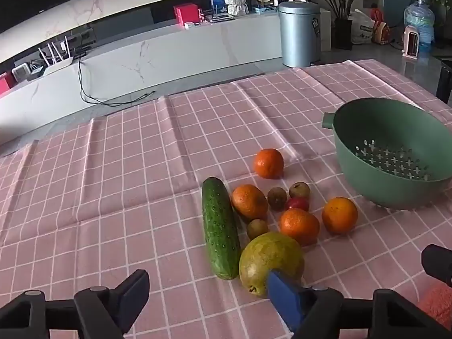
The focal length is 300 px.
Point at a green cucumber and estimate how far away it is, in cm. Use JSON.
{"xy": [220, 232], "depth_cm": 32.7}
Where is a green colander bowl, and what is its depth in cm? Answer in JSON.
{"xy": [398, 154], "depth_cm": 41.3}
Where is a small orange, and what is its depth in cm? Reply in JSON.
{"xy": [340, 210], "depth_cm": 32.0}
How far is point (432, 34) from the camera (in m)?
1.609
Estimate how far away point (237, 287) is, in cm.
31.6
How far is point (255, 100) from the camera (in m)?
0.587
